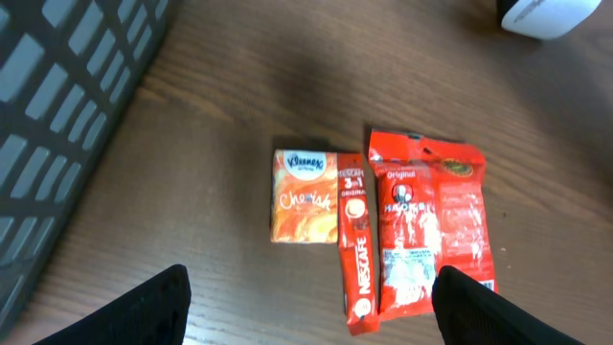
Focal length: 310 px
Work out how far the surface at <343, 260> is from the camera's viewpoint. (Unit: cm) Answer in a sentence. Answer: The distance from the camera to the surface at <343, 260> is 26.9cm.
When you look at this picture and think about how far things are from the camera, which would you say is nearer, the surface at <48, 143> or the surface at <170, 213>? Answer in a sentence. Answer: Between the surface at <48, 143> and the surface at <170, 213>, the lens is nearest to the surface at <48, 143>.
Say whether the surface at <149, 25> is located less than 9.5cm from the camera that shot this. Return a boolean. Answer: false
